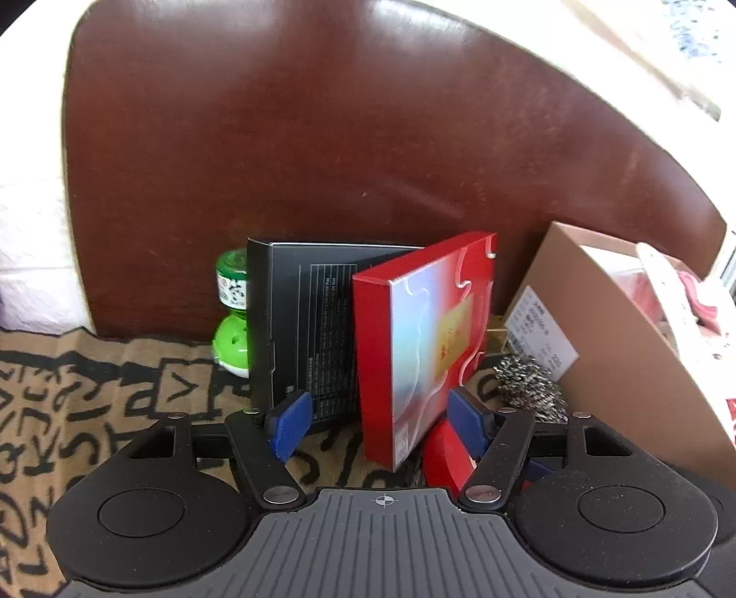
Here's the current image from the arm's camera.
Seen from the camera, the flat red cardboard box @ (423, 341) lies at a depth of 160 mm.
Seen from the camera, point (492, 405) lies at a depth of 242 mm.
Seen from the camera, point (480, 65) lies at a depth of 170 mm.
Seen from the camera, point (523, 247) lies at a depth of 270 mm.
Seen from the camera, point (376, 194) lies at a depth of 213 mm.
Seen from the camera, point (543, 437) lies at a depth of 84 mm.
